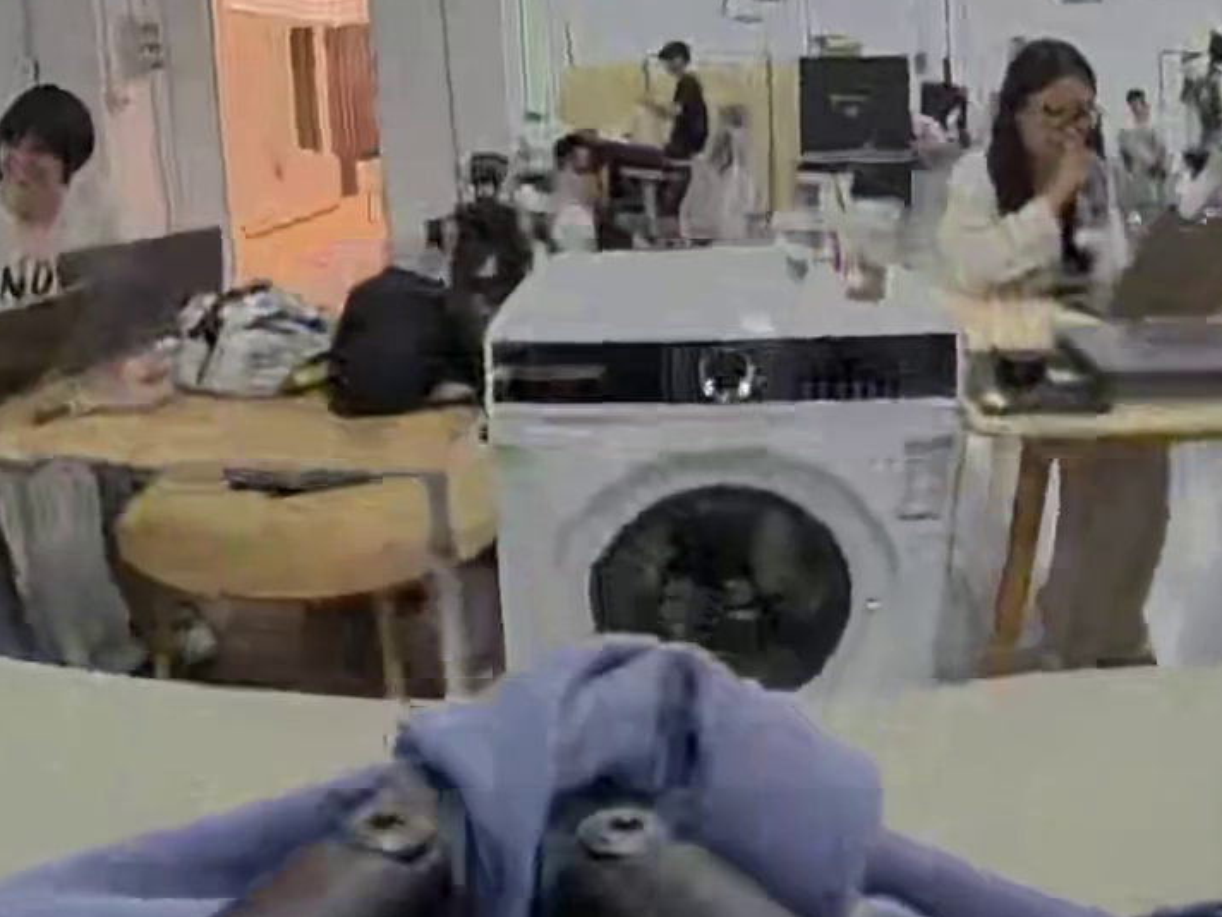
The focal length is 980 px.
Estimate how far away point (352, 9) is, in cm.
602.3
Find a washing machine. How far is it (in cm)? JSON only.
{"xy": [728, 474], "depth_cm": 117.6}
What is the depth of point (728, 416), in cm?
115.6
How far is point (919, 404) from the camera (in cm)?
111.1
